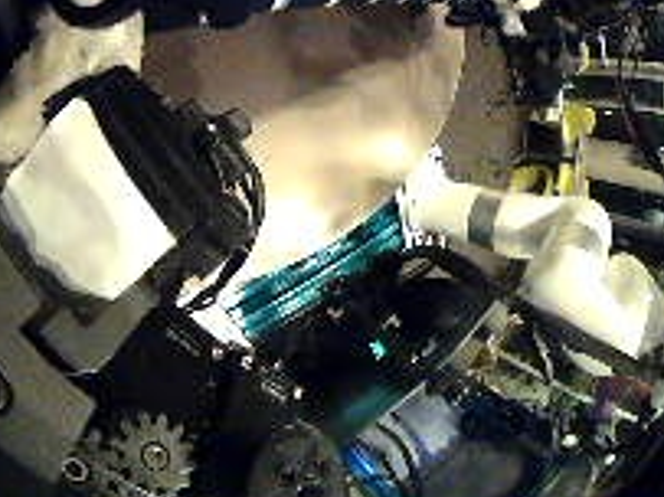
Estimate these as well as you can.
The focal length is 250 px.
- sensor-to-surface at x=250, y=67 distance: 0.176 metres
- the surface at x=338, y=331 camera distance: 0.410 metres
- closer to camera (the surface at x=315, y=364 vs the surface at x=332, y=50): the surface at x=332, y=50
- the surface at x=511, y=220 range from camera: 0.298 metres
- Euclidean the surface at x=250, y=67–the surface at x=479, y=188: 0.374 metres
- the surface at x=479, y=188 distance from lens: 0.364 metres
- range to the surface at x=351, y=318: 0.387 metres
